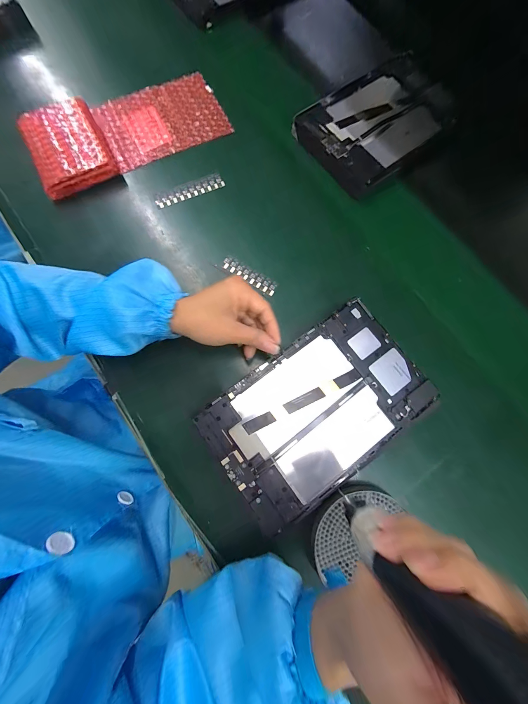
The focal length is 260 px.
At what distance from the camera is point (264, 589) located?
0.676 feet

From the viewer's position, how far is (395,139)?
1.268ft

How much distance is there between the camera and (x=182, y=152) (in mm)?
378

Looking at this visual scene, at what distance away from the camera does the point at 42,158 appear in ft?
1.116

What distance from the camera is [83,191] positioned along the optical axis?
359mm

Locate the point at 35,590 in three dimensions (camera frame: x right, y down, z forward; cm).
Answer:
(-15.8, 16.5, 17.8)

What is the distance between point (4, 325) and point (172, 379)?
169 mm

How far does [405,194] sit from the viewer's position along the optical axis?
382 mm

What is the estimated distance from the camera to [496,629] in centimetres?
11.0

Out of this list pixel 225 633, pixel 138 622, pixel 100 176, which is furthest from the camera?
pixel 100 176

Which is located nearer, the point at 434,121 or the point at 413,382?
the point at 413,382

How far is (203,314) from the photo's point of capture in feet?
0.828

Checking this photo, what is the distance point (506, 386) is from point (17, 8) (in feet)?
2.975

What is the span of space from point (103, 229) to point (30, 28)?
390 mm

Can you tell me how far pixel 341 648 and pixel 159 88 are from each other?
65.7cm

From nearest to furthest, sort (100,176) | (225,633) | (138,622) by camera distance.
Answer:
(225,633) → (138,622) → (100,176)

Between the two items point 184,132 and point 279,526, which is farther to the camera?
point 184,132

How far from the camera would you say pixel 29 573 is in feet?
0.586

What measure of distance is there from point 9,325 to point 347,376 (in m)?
0.358

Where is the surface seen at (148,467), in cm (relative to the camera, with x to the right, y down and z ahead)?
(-16.4, 16.5, 36.8)

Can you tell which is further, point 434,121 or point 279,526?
point 434,121

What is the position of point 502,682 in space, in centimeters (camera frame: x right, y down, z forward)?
(8.7, 12.1, 9.5)

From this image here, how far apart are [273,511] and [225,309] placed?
0.699 feet
